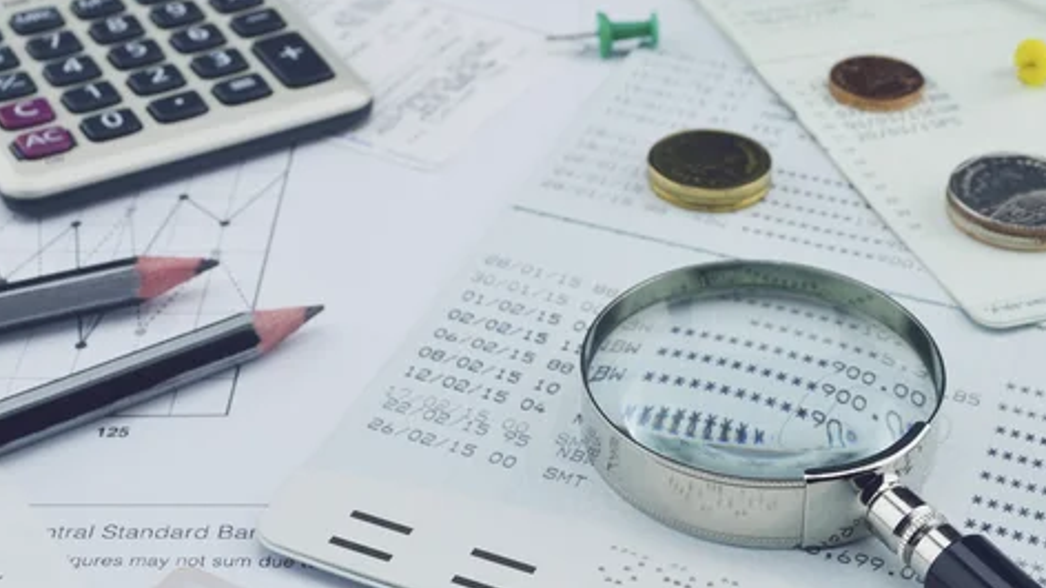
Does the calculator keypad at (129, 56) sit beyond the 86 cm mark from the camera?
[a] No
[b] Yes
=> a
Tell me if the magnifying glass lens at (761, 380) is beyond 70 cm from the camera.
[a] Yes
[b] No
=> b
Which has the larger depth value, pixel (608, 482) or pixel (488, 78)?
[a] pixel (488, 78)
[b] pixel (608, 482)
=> a
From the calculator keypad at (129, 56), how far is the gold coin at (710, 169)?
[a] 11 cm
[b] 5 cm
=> a
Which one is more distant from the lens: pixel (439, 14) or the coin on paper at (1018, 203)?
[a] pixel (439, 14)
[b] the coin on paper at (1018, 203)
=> a
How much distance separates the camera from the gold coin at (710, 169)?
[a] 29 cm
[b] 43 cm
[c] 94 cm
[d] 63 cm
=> b
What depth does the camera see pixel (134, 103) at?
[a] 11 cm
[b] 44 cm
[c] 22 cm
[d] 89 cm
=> b
